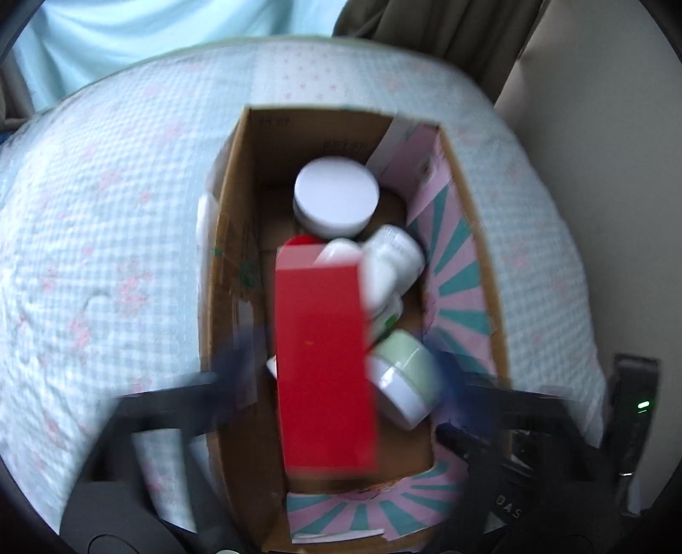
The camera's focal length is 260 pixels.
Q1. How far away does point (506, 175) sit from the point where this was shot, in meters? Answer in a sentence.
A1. The distance from the camera to point (506, 175) is 0.347 meters.

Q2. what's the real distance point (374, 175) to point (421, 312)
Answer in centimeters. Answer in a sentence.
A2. From point (374, 175) to point (421, 312) it is 14.5 centimeters.

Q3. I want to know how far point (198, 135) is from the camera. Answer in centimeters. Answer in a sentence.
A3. In camera coordinates, point (198, 135) has a depth of 28.0 centimeters.

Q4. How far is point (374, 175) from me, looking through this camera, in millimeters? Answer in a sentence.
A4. Looking through the camera, point (374, 175) is about 259 millimeters away.

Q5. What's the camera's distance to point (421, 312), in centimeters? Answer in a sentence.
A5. Point (421, 312) is at a depth of 24.0 centimeters.

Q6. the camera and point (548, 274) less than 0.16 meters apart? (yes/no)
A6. No

